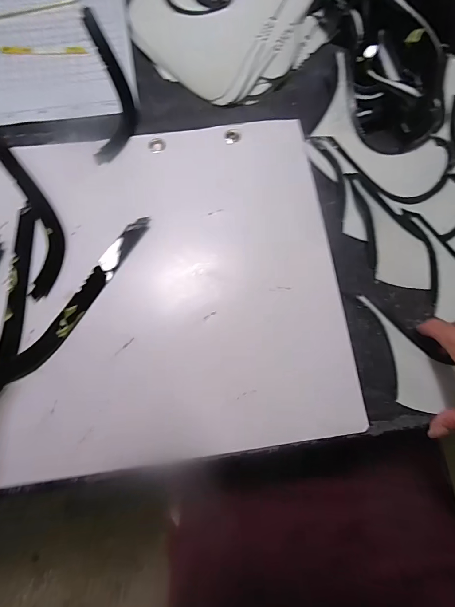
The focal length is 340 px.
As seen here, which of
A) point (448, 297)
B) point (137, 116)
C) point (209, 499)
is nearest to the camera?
point (448, 297)

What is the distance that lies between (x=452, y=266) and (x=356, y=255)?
3.41 inches

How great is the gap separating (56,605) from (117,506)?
279mm

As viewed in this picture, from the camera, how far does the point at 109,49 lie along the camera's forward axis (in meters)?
0.374

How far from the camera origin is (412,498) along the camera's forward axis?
41.9 centimetres

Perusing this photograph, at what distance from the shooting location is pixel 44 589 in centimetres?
92.2

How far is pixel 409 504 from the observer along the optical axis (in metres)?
0.417

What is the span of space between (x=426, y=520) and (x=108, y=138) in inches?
21.88

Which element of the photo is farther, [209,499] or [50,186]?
[209,499]

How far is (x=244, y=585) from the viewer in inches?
13.91

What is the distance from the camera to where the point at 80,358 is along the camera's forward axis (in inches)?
11.57

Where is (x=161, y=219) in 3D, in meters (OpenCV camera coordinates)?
(-0.066, -0.083, 0.329)

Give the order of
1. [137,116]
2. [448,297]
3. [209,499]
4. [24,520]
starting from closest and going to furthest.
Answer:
[448,297] → [137,116] → [209,499] → [24,520]

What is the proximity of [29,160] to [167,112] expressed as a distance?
0.498ft

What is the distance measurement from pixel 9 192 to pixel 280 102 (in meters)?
0.302

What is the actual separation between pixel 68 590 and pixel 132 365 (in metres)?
1.017

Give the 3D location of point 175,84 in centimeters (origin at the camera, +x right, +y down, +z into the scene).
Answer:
(-5.8, -24.4, 36.7)

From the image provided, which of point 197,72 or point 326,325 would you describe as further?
point 197,72

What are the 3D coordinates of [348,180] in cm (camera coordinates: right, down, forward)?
(12.0, -12.3, 33.8)

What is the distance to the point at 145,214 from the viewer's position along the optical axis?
32.8 centimetres

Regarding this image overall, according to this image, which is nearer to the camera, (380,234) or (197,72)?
(380,234)

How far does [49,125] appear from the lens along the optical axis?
350 mm

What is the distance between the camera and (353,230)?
0.333 metres
